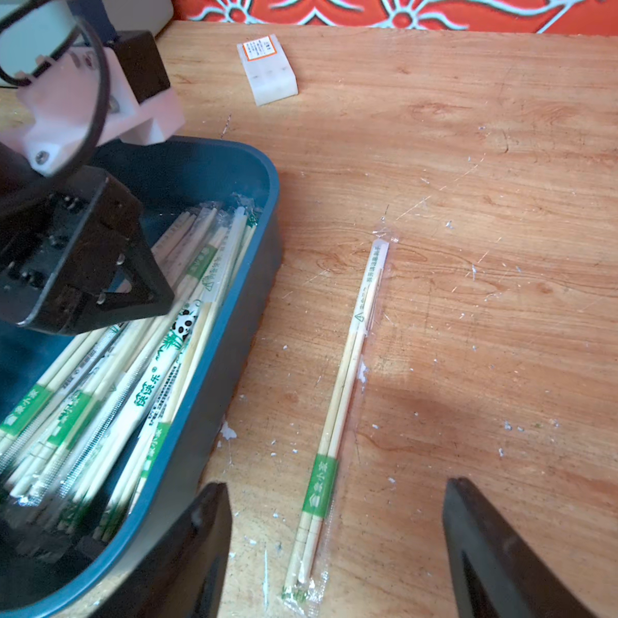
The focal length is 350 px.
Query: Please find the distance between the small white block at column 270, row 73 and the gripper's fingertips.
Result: 15.7 in.
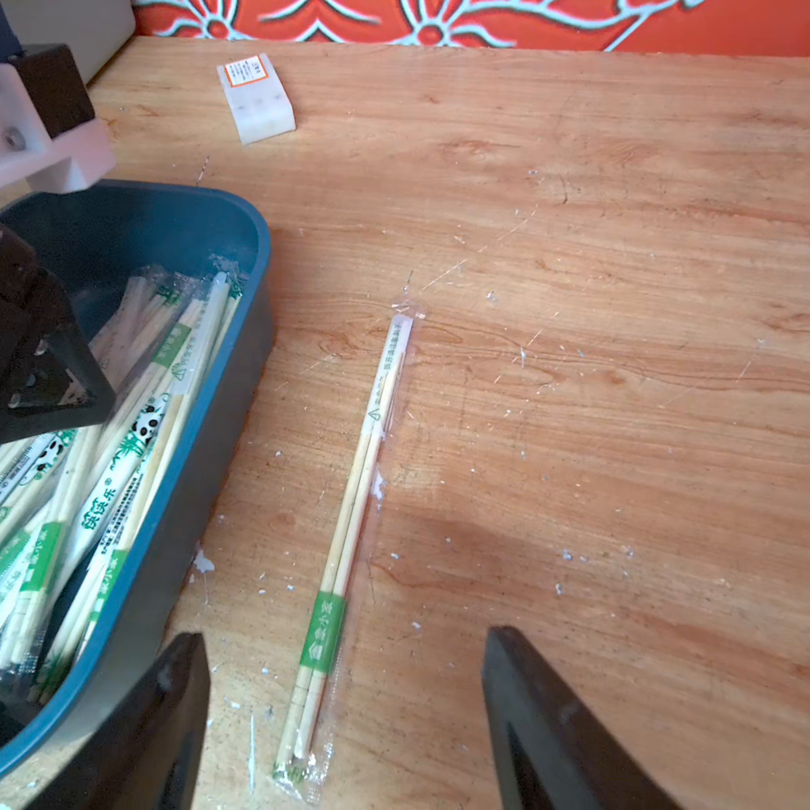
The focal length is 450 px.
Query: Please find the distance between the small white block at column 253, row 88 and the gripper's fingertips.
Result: 16.7 in.
